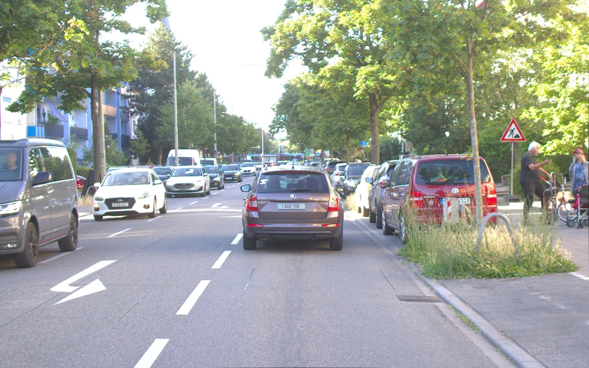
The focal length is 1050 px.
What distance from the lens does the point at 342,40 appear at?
106 feet

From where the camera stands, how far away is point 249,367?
25.8 feet

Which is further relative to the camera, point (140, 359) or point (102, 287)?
point (102, 287)

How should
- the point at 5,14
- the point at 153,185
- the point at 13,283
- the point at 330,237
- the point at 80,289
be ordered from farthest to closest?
the point at 153,185, the point at 5,14, the point at 330,237, the point at 13,283, the point at 80,289

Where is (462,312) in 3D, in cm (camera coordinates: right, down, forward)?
(181, 140, 1118)

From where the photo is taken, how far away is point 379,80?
1255 inches

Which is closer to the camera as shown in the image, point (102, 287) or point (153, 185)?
point (102, 287)

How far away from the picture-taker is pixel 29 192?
15713 millimetres

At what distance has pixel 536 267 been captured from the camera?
543 inches

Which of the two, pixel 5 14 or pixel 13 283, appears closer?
pixel 13 283

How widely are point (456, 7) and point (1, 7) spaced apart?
13.0m

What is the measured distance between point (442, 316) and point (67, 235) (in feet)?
28.2

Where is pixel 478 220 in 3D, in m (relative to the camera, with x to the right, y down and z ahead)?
(3.04, 0.66, 17.20)

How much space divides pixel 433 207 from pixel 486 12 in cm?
352

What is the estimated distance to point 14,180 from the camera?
626 inches

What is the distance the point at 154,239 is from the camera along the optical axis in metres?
20.8

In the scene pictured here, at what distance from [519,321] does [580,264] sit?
163 inches

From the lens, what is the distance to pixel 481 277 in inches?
539

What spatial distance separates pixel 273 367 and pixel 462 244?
259 inches

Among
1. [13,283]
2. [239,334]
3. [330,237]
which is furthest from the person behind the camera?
[330,237]

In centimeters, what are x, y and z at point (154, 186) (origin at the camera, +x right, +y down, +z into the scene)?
(-407, 18, 3092)

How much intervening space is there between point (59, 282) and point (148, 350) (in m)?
5.05

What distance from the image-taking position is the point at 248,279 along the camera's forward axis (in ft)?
45.2
